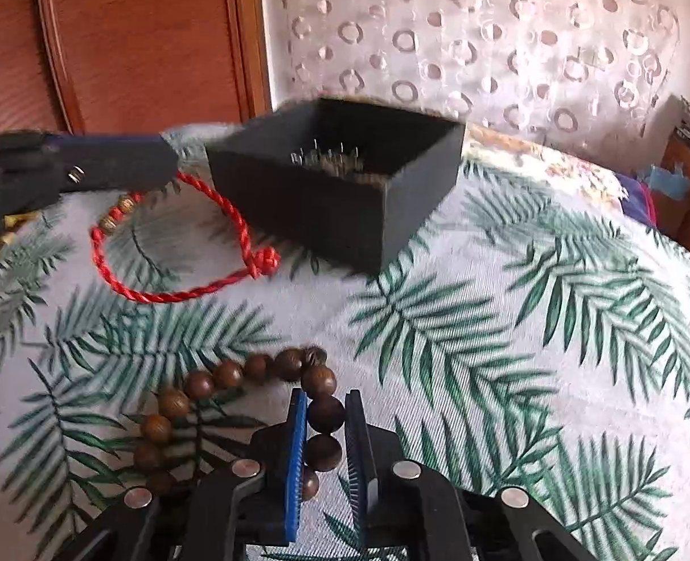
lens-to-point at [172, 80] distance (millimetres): 895
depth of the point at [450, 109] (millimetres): 1821
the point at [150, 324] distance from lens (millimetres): 170
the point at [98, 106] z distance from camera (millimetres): 684
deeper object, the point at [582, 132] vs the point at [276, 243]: point at [582, 132]
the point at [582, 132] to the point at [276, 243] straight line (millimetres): 2084
